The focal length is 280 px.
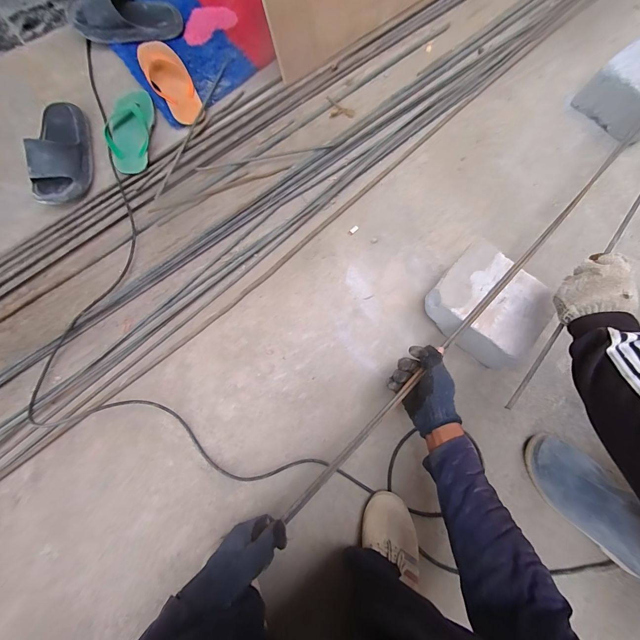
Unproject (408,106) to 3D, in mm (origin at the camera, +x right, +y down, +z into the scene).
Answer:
(244, -590, 787)

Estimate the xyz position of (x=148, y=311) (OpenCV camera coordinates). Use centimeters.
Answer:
(-37.5, -1.9, 62.4)

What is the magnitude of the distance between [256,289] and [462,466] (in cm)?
50.1

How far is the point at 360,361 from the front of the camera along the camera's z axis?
59.8cm

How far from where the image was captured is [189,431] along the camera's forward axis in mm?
562

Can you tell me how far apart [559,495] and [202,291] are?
31.44 inches

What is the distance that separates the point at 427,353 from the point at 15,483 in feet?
2.666

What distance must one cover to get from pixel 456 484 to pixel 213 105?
39.95 inches

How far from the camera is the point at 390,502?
1.636ft

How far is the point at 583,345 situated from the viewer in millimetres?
374

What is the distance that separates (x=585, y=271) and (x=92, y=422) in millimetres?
908

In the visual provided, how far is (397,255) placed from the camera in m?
0.664

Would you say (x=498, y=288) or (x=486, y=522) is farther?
(x=498, y=288)

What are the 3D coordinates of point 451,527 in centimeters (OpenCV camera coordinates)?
(16.9, 26.7, 36.6)

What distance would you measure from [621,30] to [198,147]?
134.2 centimetres

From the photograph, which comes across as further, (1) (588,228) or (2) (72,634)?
(1) (588,228)

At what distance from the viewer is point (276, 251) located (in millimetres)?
660

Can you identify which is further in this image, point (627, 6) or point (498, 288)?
point (627, 6)

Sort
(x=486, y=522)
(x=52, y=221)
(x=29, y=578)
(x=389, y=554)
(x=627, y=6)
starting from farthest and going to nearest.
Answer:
1. (x=627, y=6)
2. (x=52, y=221)
3. (x=29, y=578)
4. (x=389, y=554)
5. (x=486, y=522)

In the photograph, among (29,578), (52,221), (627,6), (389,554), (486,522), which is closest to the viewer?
(486,522)

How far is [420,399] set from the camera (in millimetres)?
451

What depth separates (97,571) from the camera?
513 mm

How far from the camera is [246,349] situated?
2.004 ft
